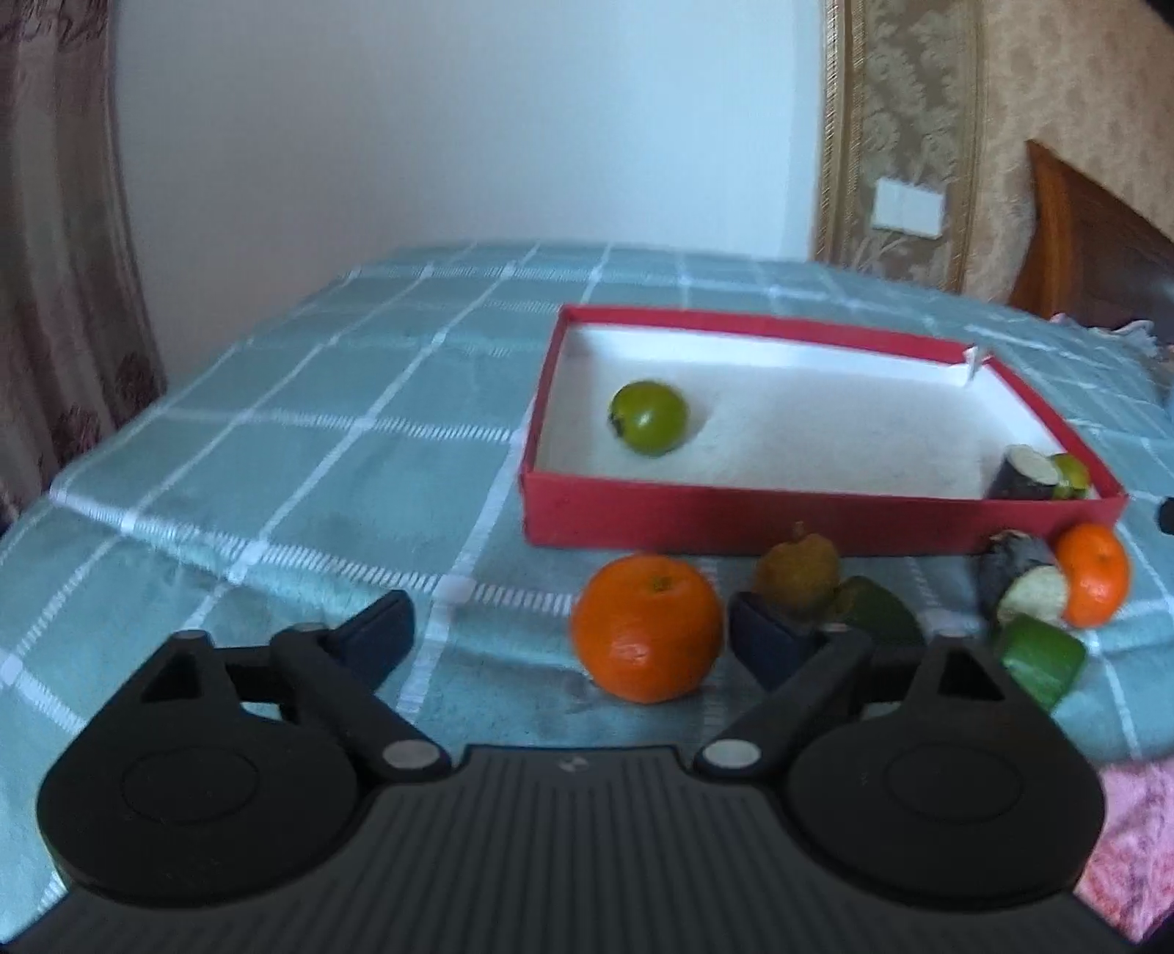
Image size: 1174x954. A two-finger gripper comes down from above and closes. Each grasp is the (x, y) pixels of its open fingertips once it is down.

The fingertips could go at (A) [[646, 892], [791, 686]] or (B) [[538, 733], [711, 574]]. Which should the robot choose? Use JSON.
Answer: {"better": "B", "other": "misses"}

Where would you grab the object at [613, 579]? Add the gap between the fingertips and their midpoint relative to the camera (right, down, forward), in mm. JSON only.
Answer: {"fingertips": [[538, 633], [751, 666]], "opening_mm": 66, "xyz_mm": [21, 55, 156]}

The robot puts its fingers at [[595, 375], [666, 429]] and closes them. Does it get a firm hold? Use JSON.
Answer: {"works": false, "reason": "finger_hits_object"}

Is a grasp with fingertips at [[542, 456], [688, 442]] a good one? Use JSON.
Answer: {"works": false, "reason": "blocked"}

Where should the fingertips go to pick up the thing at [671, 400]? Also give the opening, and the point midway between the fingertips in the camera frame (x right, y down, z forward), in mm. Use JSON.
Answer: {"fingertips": [[597, 445], [699, 448]], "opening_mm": 47, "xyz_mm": [35, -9, 250]}

